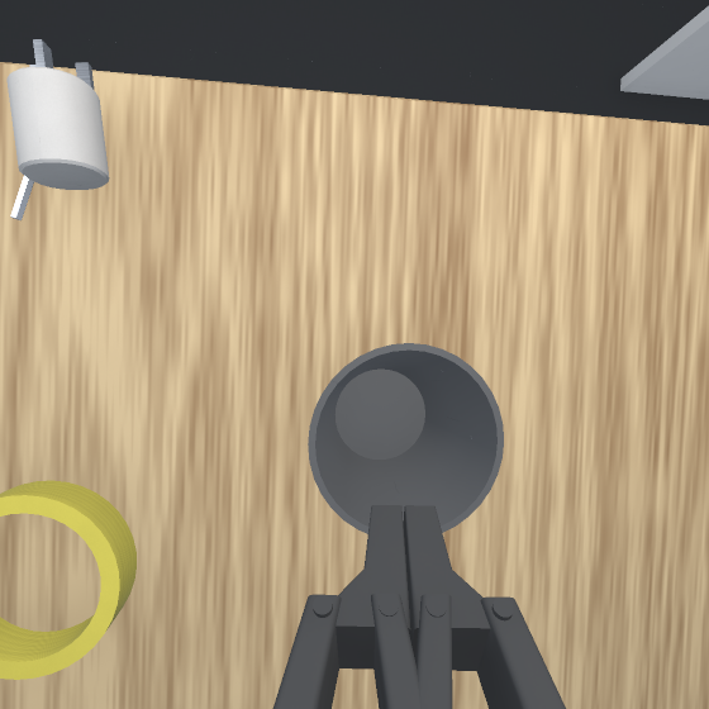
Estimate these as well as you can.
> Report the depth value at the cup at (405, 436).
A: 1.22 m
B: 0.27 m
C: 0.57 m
B
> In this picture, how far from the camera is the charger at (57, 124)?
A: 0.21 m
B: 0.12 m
A
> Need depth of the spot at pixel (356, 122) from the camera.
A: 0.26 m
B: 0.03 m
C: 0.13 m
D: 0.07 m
A
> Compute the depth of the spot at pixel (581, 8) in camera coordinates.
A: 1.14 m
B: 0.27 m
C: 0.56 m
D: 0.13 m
A
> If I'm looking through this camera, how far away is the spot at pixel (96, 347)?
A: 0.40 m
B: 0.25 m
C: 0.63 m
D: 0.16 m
B
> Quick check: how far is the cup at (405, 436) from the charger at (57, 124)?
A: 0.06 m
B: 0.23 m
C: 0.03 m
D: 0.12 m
B
